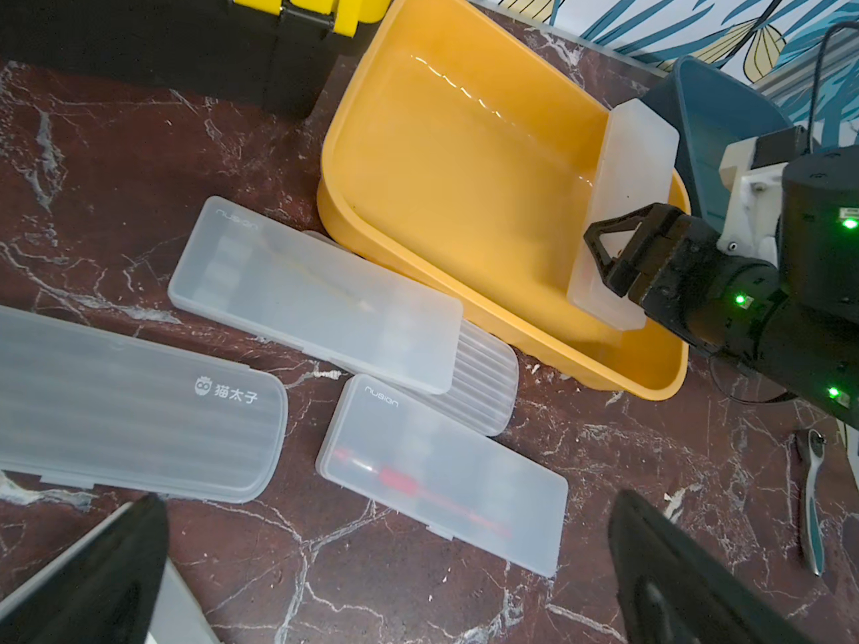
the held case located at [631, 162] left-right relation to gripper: right
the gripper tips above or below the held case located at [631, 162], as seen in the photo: below
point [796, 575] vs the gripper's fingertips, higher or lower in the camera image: lower
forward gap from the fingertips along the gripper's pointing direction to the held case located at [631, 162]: 34 centimeters
